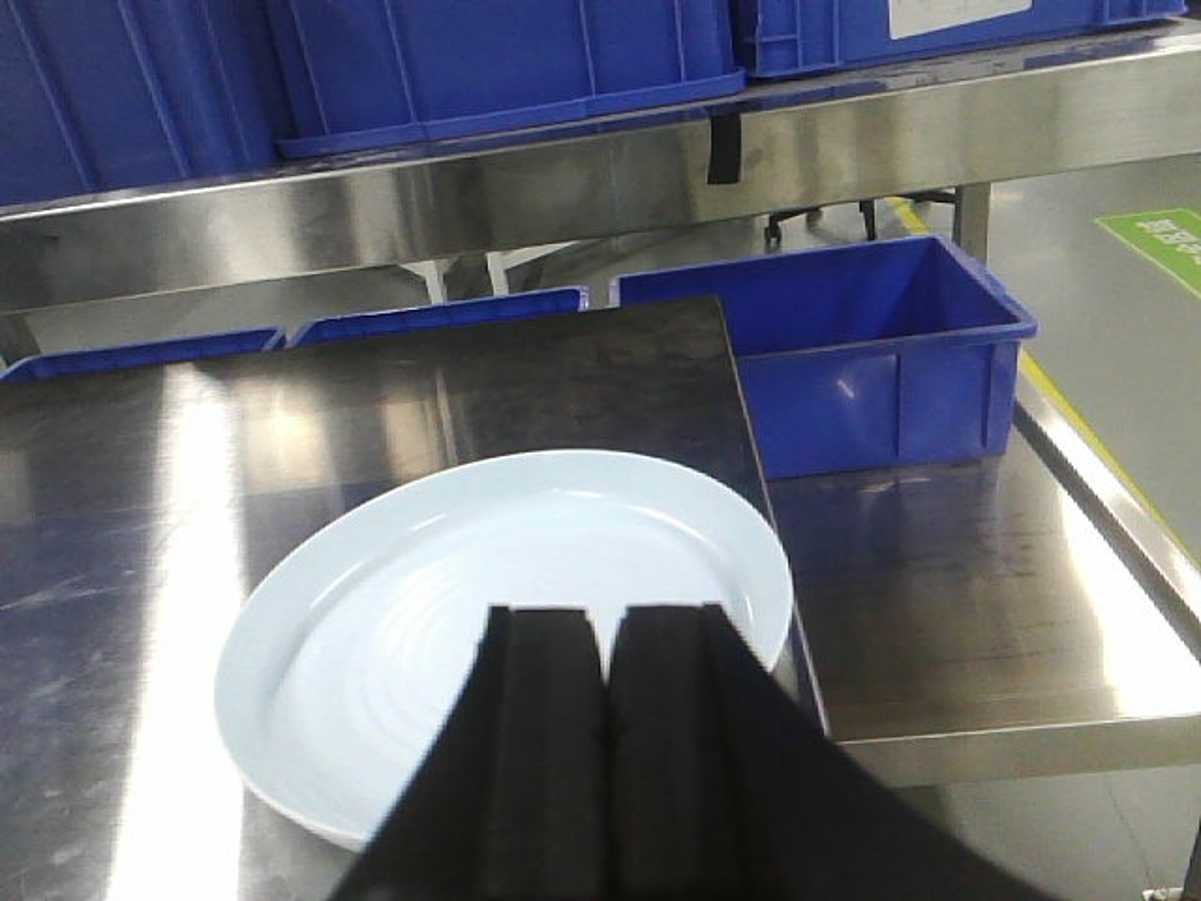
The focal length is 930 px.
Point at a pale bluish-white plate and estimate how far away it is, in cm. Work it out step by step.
Location: (348, 656)
Edges: (224, 735), (750, 505)
Size in pixels = √((750 − 224)² + (735 − 505)²) = 574 px
Physical size ≈ 18.5 cm
Depth = focal length × physical size / size in pixels = 930 × 18.5 / 574 = 30.0 cm
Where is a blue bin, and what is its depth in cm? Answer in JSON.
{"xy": [873, 348], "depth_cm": 108.5}
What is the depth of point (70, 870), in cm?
25.9
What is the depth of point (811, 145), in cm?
53.6
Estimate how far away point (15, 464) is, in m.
0.505
